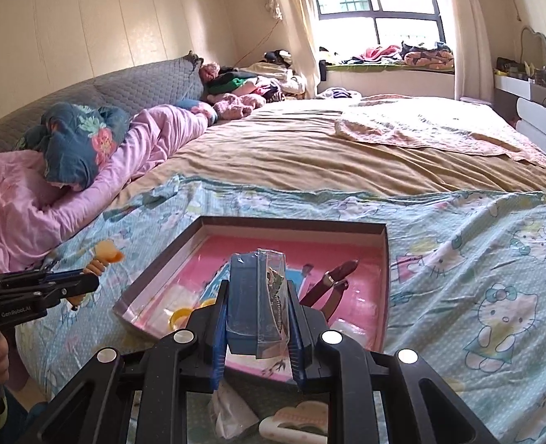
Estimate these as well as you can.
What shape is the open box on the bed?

The open box is rectangular.

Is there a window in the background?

Yes, there is a window at the back of the room.

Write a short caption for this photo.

A black gripper holds a clear object over an open box on a cluttered bed.

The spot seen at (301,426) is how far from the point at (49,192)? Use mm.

805 millimeters

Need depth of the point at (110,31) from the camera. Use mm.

1220 millimeters

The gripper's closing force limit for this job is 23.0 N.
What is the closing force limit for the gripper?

The gripper's closing force limit is 23.0 N.

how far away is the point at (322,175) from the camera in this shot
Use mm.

572 millimeters

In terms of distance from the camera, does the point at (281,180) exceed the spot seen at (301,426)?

yes

